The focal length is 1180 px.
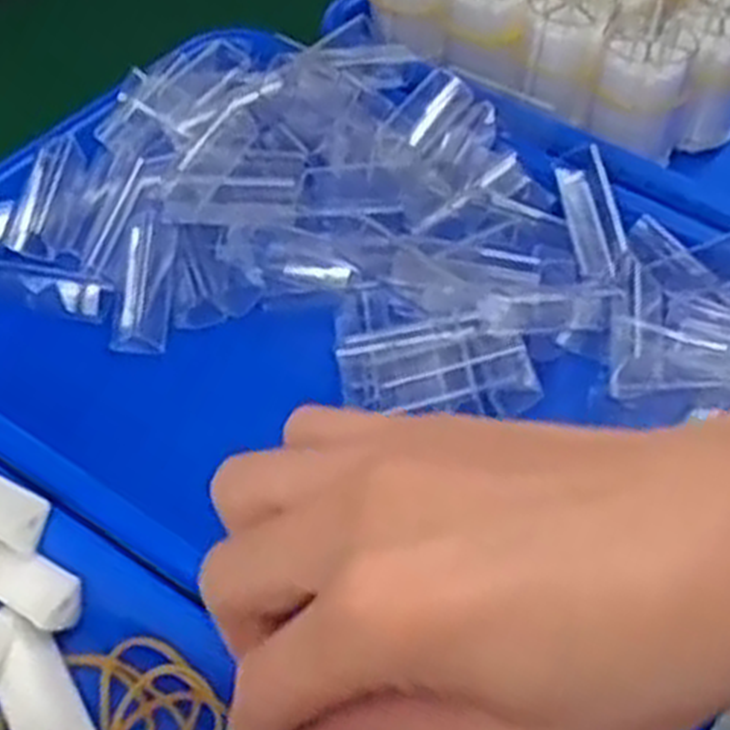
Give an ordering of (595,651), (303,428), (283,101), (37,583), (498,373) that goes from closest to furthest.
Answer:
(595,651) < (303,428) < (37,583) < (498,373) < (283,101)

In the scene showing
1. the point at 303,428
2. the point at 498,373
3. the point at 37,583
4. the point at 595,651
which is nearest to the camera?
the point at 595,651

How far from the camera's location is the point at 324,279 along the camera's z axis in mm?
441

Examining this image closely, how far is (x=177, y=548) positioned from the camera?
361 millimetres

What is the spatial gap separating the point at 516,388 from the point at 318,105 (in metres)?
0.145

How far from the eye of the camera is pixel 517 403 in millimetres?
422

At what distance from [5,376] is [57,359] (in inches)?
0.79

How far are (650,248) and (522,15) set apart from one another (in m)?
0.123

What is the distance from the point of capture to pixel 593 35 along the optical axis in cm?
49.3

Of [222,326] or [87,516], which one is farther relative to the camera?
[222,326]

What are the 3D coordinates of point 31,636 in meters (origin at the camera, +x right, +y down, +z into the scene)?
(-0.098, 0.079, 0.348)

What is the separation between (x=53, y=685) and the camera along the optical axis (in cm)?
34.5

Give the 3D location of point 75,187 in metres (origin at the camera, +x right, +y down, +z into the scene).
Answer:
(-0.119, -0.073, 0.473)

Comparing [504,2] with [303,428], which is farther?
[504,2]

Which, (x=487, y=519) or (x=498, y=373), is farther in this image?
(x=498, y=373)

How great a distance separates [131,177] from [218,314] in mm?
77

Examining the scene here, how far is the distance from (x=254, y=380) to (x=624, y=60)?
7.98 inches

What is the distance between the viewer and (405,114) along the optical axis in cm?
50.6

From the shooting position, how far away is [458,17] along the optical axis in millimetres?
523

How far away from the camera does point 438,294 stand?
0.427 meters

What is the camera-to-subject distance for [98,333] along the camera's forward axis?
44.4 cm

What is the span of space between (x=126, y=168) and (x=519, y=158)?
0.538 feet

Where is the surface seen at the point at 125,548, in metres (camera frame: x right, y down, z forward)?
(-0.073, 0.055, 0.359)
